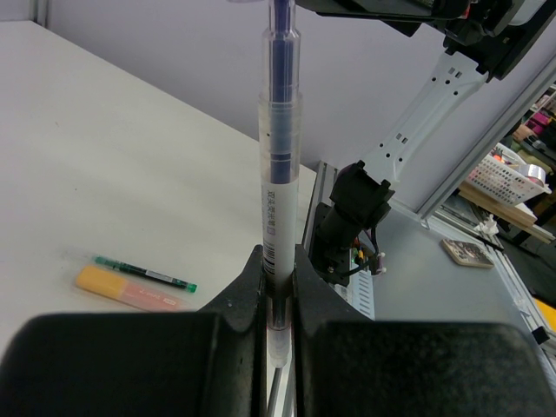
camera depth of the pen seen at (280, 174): 4 inches
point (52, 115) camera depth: 21 inches
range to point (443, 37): 26 inches
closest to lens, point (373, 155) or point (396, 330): point (396, 330)
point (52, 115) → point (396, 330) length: 25 inches
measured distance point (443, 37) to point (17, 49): 32 inches
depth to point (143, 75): 32 inches
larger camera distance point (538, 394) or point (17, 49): point (17, 49)
